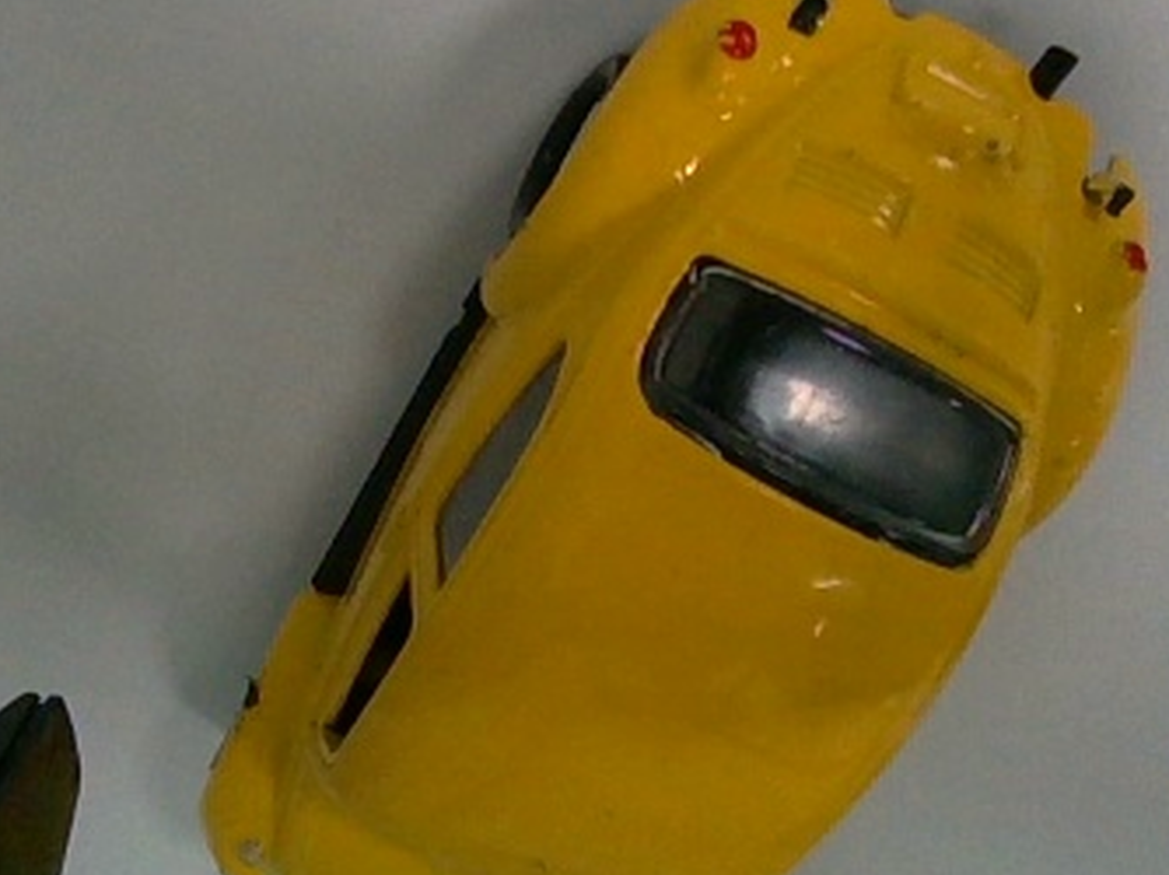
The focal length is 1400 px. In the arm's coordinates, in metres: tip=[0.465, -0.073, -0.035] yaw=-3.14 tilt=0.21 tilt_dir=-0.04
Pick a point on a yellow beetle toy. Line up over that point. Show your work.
Yellow beetle toy: at (715, 544)
Going straight down, the gripper lands at: (607, 699)
Offset right in the image ≈ 0.006 m
Offset up in the image ≈ 0.016 m
Image right, in the arm's axes = (cos(yaw), sin(yaw)) = (cos(-3.14), sin(-3.14)) = (-1.000, -0.002)
Image up, in the arm's axes = (-sin(yaw), cos(yaw)) = (0.002, -1.000)
Move = offset right × image right + offset up × image up = 0.006 × (-1.000, -0.002) + 0.016 × (0.002, -1.000) = (-0.006, -0.016) m
Target = tip + move = (0.465, -0.073) + (-0.006, -0.016) = (0.459, -0.089) m
Distance to move = √((-0.006)² + (-0.016)²) = 0.017 m
Lined up already (within 0.02 m)? 0.017 < 0.02, so yes
